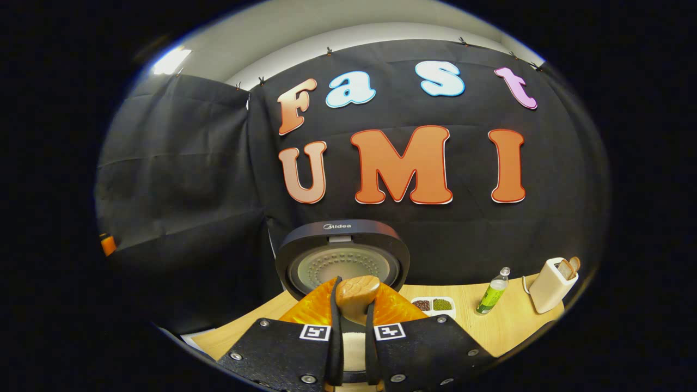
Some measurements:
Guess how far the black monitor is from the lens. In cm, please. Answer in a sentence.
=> I don't see any black monitor in this image.
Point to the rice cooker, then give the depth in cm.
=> (342, 245), 25.4 cm
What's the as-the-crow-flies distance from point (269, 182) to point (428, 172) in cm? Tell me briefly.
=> roughly 86.0 cm
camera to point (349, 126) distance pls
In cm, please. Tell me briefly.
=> Looks like 66.5 cm.
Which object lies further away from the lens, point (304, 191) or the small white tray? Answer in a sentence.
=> Point (304, 191) is further.
